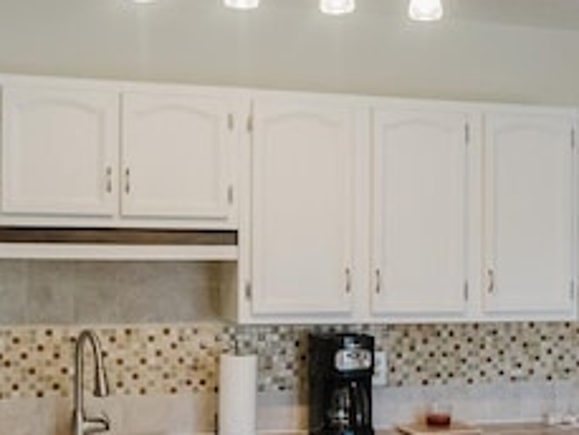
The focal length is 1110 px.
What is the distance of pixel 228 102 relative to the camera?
3581 millimetres

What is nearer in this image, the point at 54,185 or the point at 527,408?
the point at 54,185

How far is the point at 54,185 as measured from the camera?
346cm

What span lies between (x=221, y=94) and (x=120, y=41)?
1.49 ft

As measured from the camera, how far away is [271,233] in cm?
361

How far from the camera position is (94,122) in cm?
349

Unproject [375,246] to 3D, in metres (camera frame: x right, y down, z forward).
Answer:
(0.29, 0.10, 3.69)

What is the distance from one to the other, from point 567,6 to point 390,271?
1102 millimetres

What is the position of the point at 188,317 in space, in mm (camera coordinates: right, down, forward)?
(-339, 342, 3826)

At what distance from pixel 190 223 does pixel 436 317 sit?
0.89 m

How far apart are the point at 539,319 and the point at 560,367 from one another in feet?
1.22

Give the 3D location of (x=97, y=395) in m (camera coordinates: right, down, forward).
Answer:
(-0.63, 0.59, 3.72)

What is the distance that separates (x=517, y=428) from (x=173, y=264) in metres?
1.38

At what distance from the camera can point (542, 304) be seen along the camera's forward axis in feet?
12.6

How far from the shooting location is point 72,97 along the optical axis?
3.48 m

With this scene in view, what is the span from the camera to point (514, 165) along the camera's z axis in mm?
3828

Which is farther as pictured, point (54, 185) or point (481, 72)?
point (481, 72)

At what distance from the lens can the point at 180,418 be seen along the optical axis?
12.5ft

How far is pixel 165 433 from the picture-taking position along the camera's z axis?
3772 mm

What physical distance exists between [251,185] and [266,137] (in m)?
0.16
